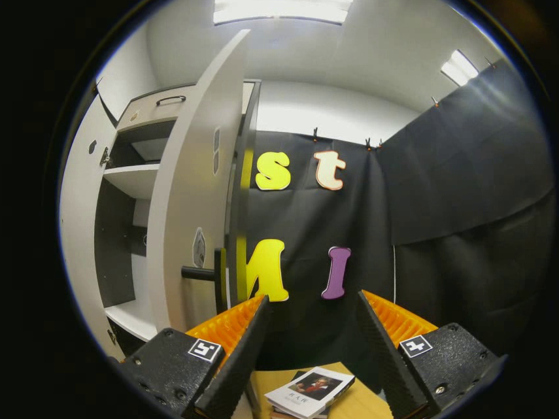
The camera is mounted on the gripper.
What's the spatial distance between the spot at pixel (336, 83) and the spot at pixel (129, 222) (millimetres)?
2074 mm.
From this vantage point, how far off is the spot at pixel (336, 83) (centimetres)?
162.6 cm.
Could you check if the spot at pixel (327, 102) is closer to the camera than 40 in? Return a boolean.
False
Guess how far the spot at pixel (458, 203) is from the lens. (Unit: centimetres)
65.2 cm.
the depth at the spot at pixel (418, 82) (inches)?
52.2 in.
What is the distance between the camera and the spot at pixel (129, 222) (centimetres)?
61.1 cm.
